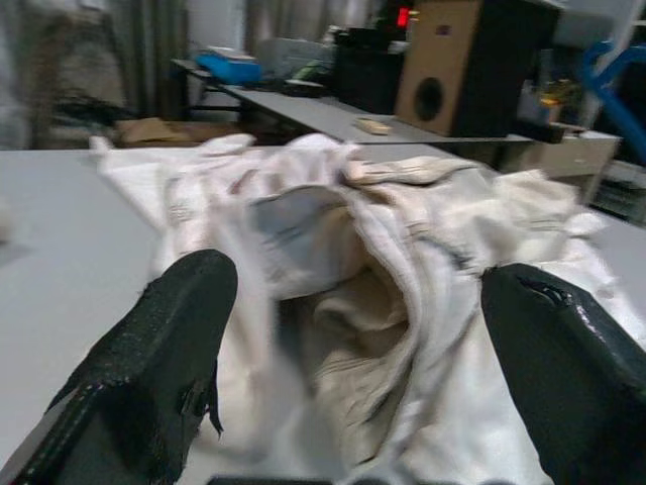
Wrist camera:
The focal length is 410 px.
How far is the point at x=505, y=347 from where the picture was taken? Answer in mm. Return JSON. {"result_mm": 91}
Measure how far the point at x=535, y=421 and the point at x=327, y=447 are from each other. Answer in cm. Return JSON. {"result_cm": 13.7}
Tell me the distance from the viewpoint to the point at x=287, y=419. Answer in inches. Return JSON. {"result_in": 8.0}
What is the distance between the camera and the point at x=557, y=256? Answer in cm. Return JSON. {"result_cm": 33.6}
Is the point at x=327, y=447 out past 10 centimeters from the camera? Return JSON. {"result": true}
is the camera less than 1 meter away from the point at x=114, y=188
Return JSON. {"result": true}
